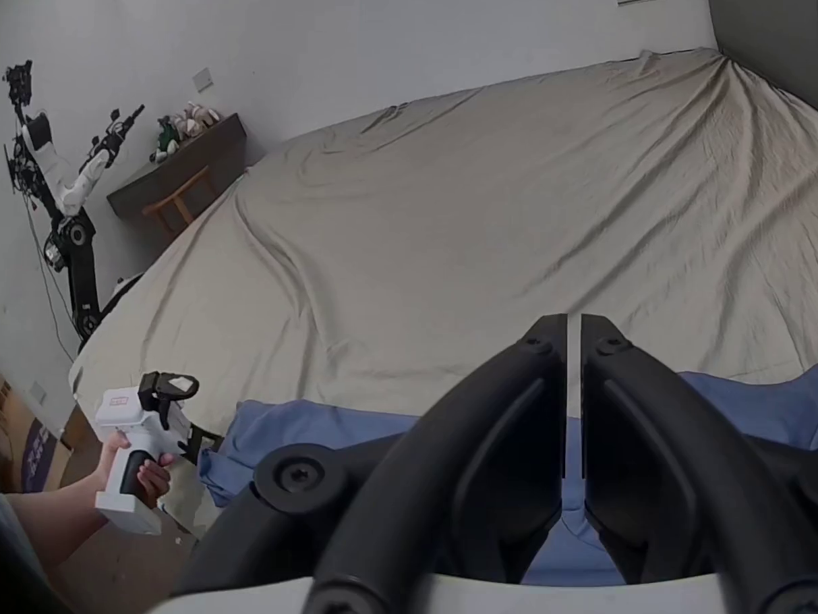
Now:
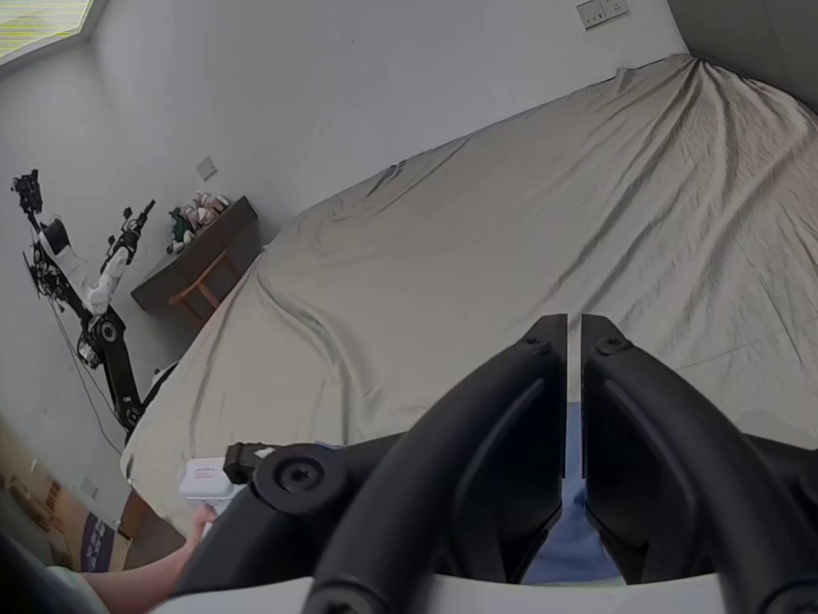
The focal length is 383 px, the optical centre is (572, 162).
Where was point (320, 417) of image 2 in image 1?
[278, 363]
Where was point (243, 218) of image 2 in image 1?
[231, 136]
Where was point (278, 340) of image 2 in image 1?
[246, 271]
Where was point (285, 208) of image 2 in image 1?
[276, 131]
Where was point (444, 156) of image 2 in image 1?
[448, 106]
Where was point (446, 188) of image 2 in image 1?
[446, 139]
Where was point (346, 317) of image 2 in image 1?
[320, 259]
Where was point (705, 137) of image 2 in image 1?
[729, 140]
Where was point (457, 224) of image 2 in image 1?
[453, 179]
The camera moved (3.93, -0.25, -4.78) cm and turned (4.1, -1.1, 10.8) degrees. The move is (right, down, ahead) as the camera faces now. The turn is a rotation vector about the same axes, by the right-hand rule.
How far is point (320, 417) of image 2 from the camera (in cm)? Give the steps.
Same point in image 1: (278, 363)
Lens distortion: too large to triangulate
Depth ≈ 42.7 cm
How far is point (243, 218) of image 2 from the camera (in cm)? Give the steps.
Same point in image 1: (231, 136)
Lens distortion: too large to triangulate
Depth ≈ 152.1 cm
